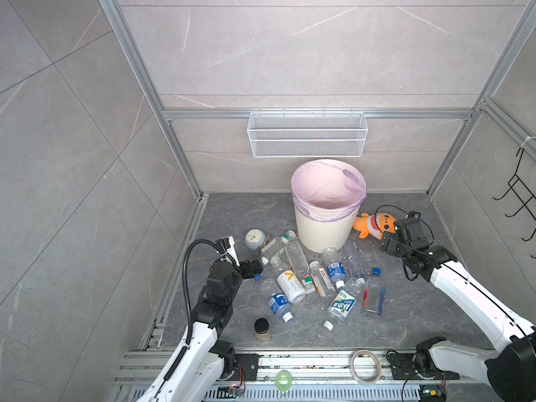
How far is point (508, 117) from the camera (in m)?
0.787
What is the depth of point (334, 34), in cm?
74.1
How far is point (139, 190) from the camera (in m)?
0.842
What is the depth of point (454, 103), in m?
0.919
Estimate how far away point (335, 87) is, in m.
0.869
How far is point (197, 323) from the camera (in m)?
0.554
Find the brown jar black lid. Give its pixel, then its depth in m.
(261, 326), 0.738 m
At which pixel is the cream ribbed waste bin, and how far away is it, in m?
(314, 234), 0.900 m
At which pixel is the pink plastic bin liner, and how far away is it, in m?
(324, 190), 1.029 m
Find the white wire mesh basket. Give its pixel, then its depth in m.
(267, 138), 0.952 m
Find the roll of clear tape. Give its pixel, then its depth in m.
(362, 383), 0.720 m
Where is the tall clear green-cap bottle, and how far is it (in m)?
(294, 250), 1.014 m
